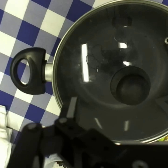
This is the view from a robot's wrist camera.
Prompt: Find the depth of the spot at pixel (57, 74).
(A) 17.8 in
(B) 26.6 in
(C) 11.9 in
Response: (C) 11.9 in

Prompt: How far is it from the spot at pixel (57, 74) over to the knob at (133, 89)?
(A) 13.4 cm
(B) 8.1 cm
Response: (A) 13.4 cm

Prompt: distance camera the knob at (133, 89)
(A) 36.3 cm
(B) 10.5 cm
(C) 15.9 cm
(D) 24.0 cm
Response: (D) 24.0 cm

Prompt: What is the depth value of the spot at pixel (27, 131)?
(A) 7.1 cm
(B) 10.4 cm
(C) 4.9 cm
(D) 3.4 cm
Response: (B) 10.4 cm

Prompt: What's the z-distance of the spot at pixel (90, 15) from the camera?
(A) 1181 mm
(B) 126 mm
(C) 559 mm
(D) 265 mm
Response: (D) 265 mm

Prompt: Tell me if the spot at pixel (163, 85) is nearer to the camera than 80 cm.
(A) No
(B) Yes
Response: (B) Yes

